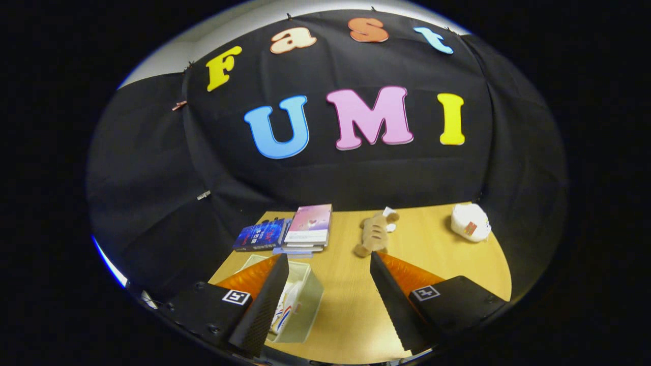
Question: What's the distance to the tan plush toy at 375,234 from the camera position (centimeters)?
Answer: ~55.7 cm

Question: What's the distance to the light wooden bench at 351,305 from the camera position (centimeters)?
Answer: ~36.3 cm

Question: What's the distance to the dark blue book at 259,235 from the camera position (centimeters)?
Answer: ~67.7 cm

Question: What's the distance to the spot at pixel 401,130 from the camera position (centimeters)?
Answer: ~64.0 cm

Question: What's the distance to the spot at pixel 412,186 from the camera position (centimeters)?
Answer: ~76.0 cm

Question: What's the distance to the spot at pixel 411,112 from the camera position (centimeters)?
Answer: ~59.0 cm

